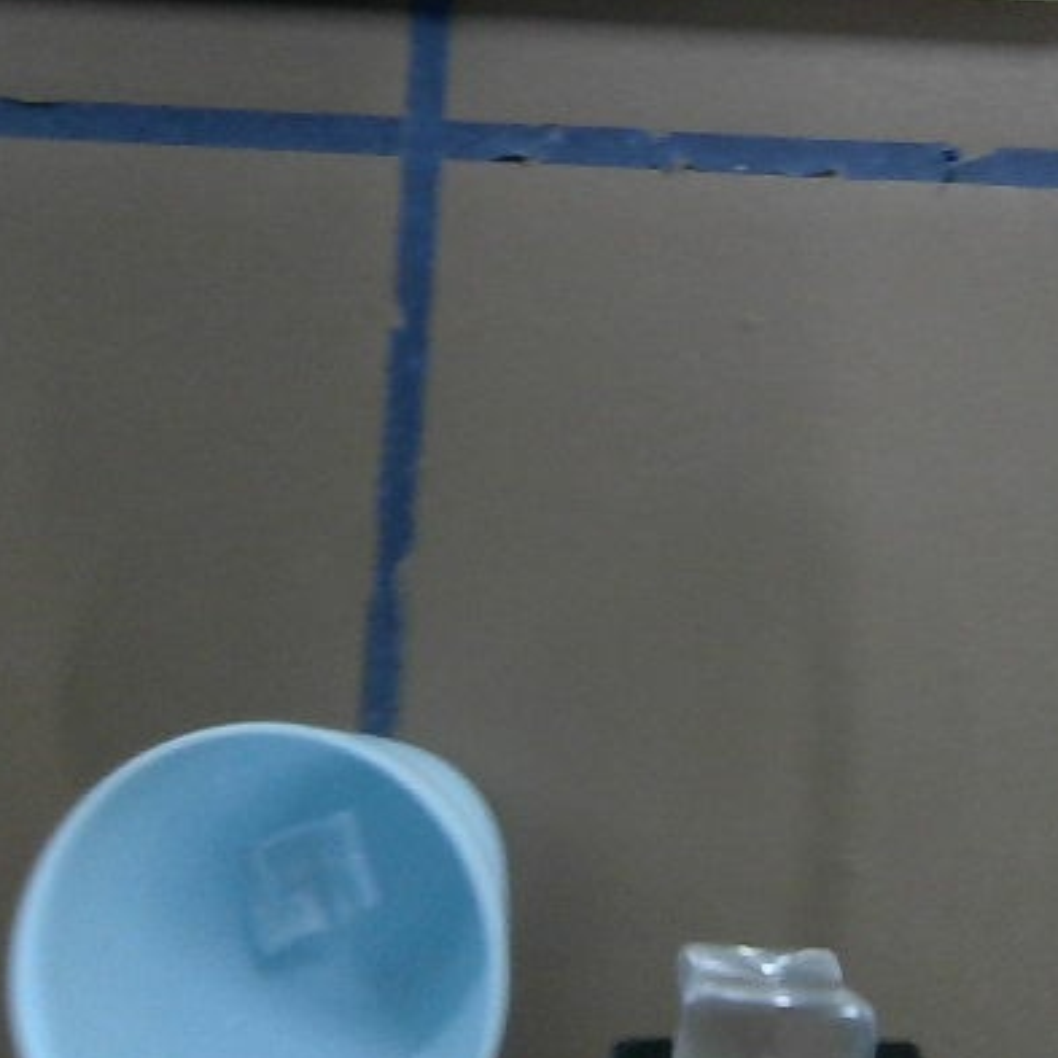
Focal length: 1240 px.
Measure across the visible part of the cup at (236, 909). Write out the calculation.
Physical span ≈ 7.6 cm
Endpoints: (20, 909), (507, 909)
Span in pixels = 507 - 20 = 487 px
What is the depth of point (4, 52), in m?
0.302
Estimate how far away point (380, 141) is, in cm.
29.9
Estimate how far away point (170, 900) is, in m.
0.234
